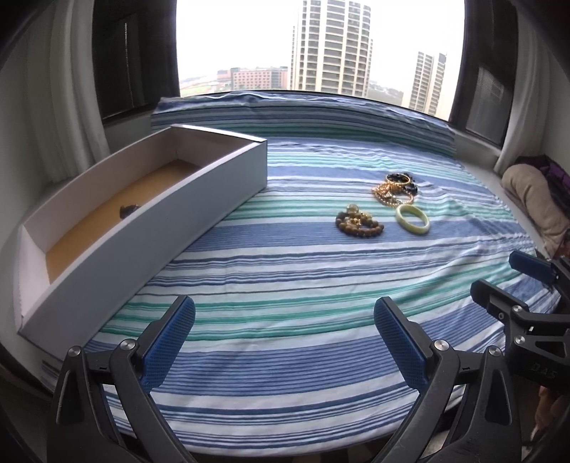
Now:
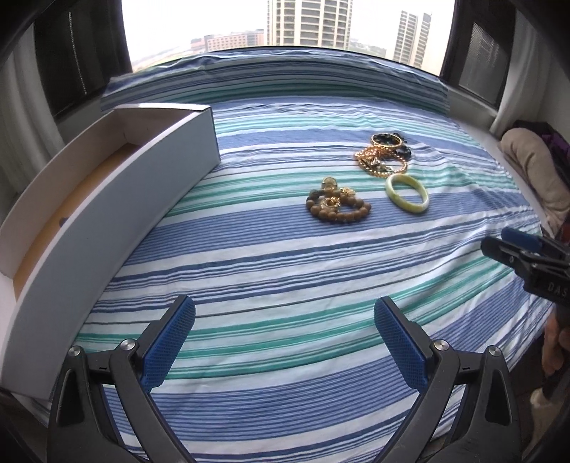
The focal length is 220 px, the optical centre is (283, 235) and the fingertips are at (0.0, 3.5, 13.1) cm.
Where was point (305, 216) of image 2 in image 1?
[334, 230]
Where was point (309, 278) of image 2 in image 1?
[338, 271]
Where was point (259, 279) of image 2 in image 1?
[301, 268]
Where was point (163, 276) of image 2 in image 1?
[222, 262]
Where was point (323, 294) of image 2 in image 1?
[348, 282]
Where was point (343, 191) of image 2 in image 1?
[362, 214]
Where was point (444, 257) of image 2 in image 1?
[441, 266]
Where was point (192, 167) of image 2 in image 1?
[246, 186]
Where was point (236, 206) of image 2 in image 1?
[282, 218]
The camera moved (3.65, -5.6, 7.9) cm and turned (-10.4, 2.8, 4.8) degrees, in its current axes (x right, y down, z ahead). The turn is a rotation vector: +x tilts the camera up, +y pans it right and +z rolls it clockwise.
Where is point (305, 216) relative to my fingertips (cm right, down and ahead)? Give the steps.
In image 1: (334, 230)
Lens distortion: small
Without the rotation = (334, 230) rotated by (10.4, -2.8, -4.8) degrees = (321, 186)
Shift in y = 186 - 216 = -30 px
Pixels from centre = 186 - 235 = -49 px
Depth = (focal length · move down - pixels from centre · move ahead) / shift = (220 · (-5.6) - (-49) · 7.9) / (-30) = (-1232 - (-387.1)) / (-30) = -844.9 / (-30) = 28.2 cm
Right of the camera = (x - centre x) · depth / focal length = (305 - 283) · 28.2 / 220 = 2.8 cm
Down from the camera = (y - centre y) · depth / focal length = (216 - 235) · 28.2 / 220 = -2.4 cm
From the fingertips = (right, down, depth) - fingertips = (2.8, -2.4, 28.2) - (0.0, 3.5, 13.1) = (2.8, -5.9, 15.1) cm
Between the fingers? no
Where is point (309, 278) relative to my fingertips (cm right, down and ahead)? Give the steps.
In image 1: (338, 271)
Lens distortion: small
Without the rotation = (338, 271) rotated by (10.4, -2.8, -4.8) degrees = (327, 226)
Shift in y = 226 - 278 = -52 px
Pixels from centre = 226 - 235 = -9 px
Depth = (focal length · move down - pixels from centre · move ahead) / shift = (220 · (-5.6) - (-9) · 7.9) / (-52) = (-1232 - (-71.1)) / (-52) = -1160.9 / (-52) = 22.3 cm
Right of the camera = (x - centre x) · depth / focal length = (309 - 283) · 22.3 / 220 = 2.6 cm
Down from the camera = (y - centre y) · depth / focal length = (278 - 235) · 22.3 / 220 = 4.4 cm
From the fingertips = (right, down, depth) - fingertips = (2.6, 4.4, 22.3) - (0.0, 3.5, 13.1) = (2.6, 0.9, 9.2) cm
Between the fingers? no
